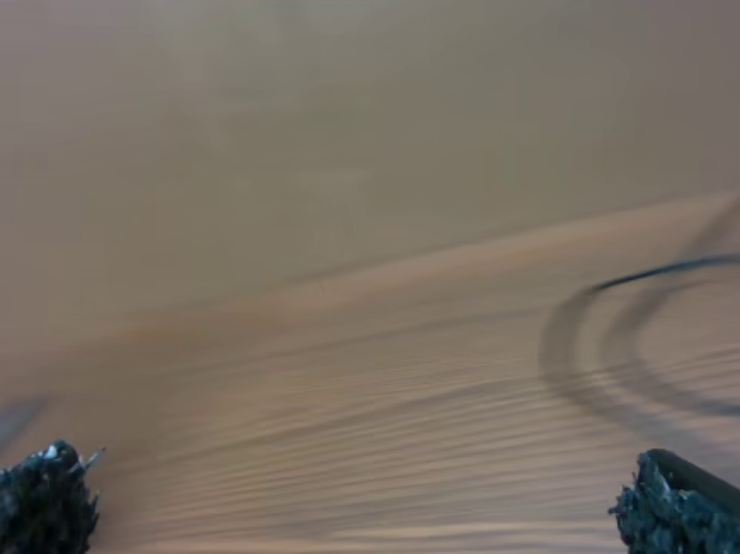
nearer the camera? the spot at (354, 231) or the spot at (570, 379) The spot at (570, 379) is closest.
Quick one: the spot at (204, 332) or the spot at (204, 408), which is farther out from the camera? The spot at (204, 332) sits farther back.
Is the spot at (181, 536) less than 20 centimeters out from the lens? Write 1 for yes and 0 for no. 0
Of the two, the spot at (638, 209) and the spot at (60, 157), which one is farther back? I think the spot at (60, 157).
